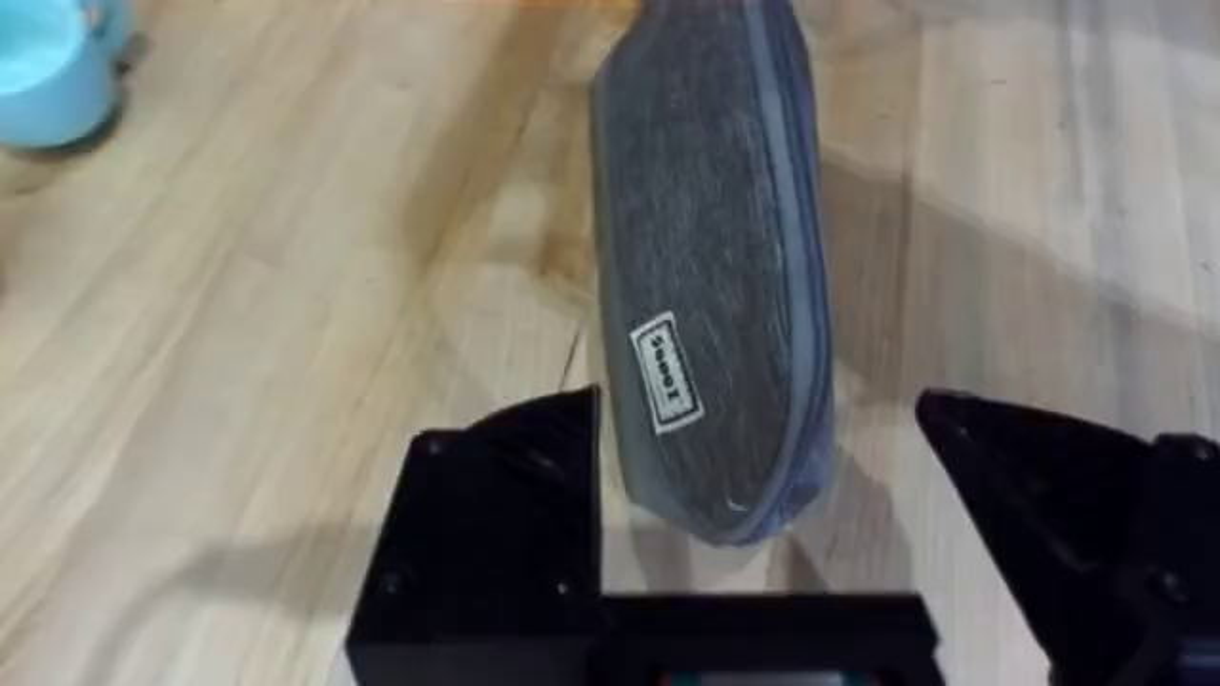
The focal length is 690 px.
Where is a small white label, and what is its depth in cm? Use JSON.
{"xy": [675, 403], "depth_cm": 22.8}
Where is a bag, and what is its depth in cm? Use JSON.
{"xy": [706, 136], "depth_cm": 22.2}
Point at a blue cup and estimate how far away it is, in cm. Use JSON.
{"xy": [65, 37], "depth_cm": 25.1}
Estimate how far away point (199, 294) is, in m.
0.26
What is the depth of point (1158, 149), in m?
0.37
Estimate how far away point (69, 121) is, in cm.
25.6
